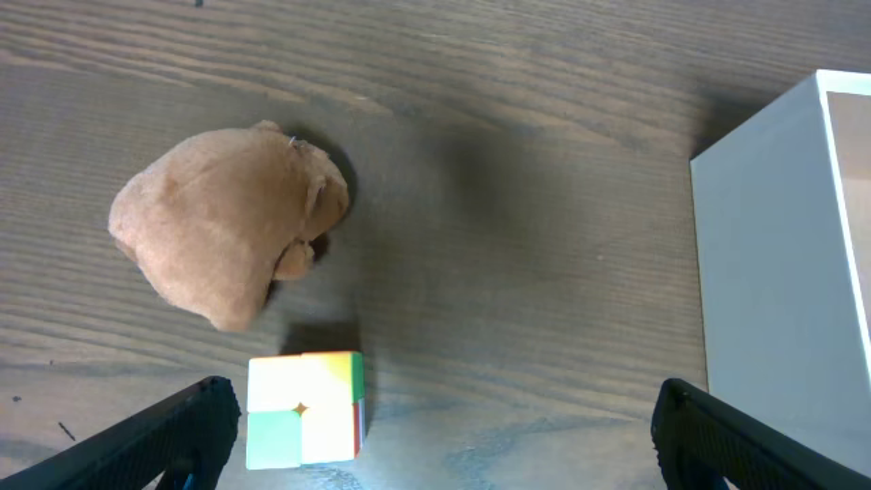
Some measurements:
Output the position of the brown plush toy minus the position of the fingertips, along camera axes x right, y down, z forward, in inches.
[-3.8, -1.9, 3.9]
